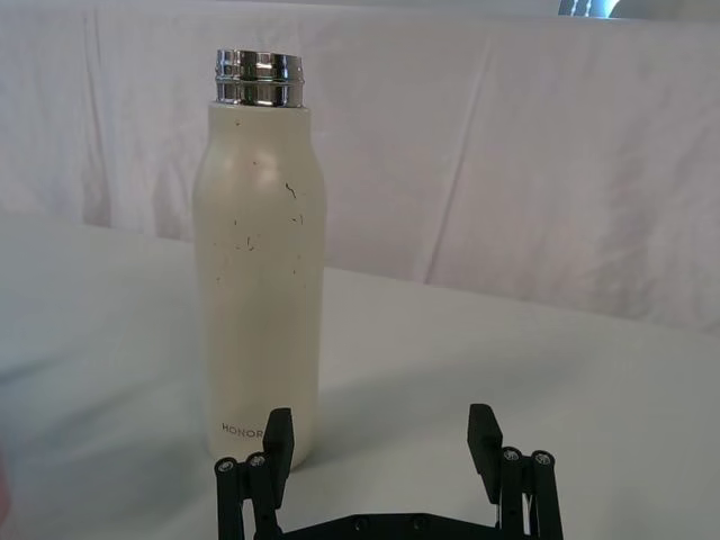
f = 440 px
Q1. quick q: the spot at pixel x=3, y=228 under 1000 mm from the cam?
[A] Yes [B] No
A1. A

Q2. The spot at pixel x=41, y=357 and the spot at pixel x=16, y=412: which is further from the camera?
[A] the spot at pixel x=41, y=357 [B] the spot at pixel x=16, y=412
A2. A

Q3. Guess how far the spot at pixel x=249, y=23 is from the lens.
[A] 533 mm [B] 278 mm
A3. A

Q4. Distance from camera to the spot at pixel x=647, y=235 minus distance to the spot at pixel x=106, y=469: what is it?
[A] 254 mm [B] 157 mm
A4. A

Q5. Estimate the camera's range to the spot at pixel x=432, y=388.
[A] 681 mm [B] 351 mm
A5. B

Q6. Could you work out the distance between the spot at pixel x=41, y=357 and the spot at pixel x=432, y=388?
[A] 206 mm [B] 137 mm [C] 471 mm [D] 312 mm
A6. D

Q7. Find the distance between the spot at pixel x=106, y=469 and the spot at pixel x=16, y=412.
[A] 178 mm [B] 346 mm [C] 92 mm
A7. C

